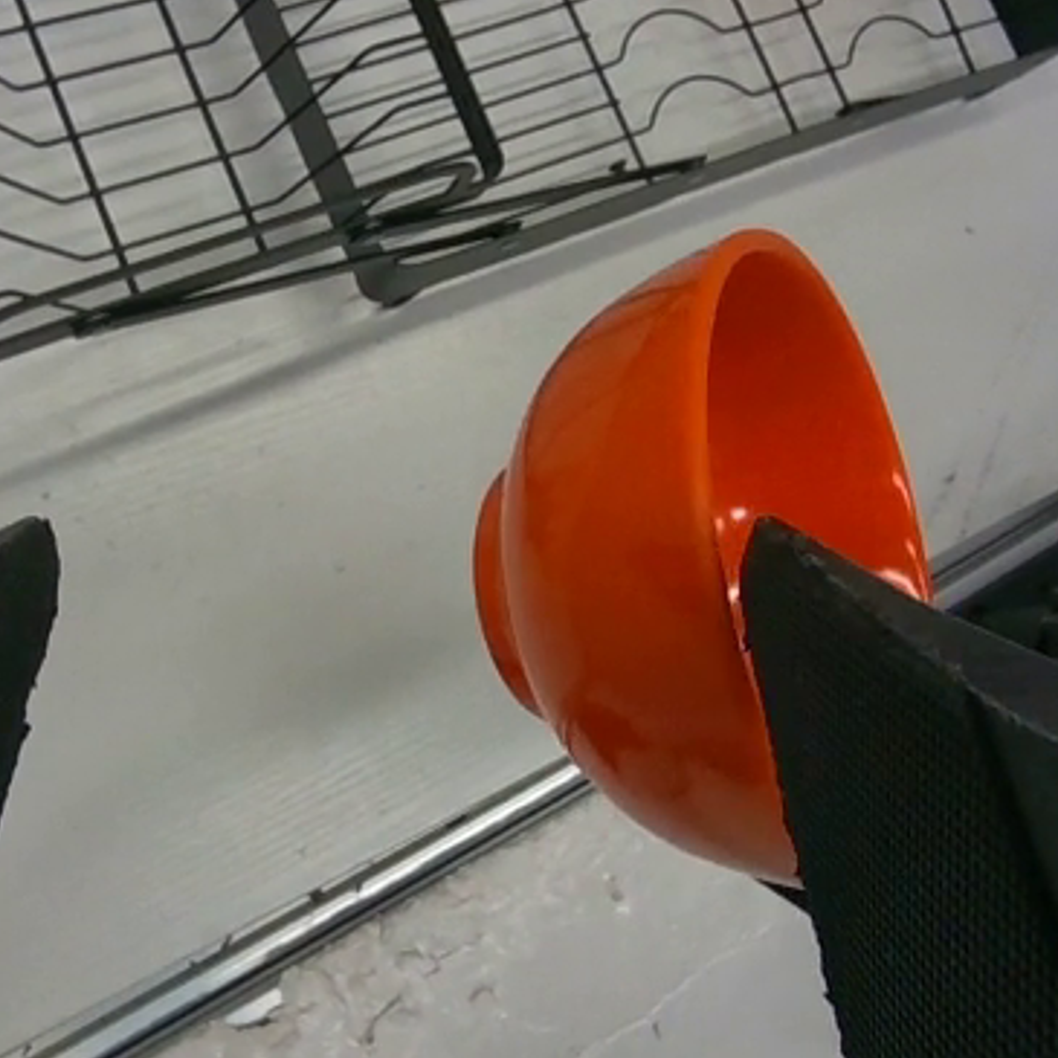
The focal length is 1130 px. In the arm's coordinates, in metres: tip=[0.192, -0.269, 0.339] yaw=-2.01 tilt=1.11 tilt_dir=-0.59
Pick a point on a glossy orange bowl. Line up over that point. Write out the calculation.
Glossy orange bowl: at (633, 459)
Going straight down, the gripper lands at: (189, 672)
Error right in the image ~ 0.034 m
Error up in the image ~ 0.020 m
Image right, in the arm's axes = (cos(yaw), sin(yaw)) = (cos(-2.01), sin(-2.01)) = (-0.425, -0.905)
Image up, in the arm's axes = (-sin(yaw), cos(yaw)) = (0.905, -0.425)
Move = error right * image right + error up * image up = 0.034 * (-0.425, -0.905) + 0.020 * (0.905, -0.425) = (0.004, -0.039) m
New position = tip + move = (0.192, -0.269) + (0.004, -0.039) = (0.196, -0.308) m
Length of the move = sqrt(0.004**2 + (-0.039)**2) = 0.039 m
Lined up to begin with (within 0.02 m)? 0.039 >= 0.02, so no
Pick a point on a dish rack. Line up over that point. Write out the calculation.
Dish rack: at (169, 10)
Going straight down, the gripper lands at: (189, 672)
Error right in the image ~ -0.025 m
Error up in the image ~ 0.286 m
Image right, in the arm's axes = (cos(yaw), sin(yaw)) = (cos(-2.01), sin(-2.01)) = (-0.425, -0.905)
Image up, in the arm's axes = (-sin(yaw), cos(yaw)) = (0.905, -0.425)
Move = error right * image right + error up * image up = -0.025 * (-0.425, -0.905) + 0.286 * (0.905, -0.425) = (0.269, -0.099) m
New position = tip + move = (0.192, -0.269) + (0.269, -0.099) = (0.461, -0.368) m
Length of the move = sqrt(0.269**2 + (-0.099)**2) = 0.287 m
Lined up to begin with (within 0.02 m)? 0.287 >= 0.02, so no
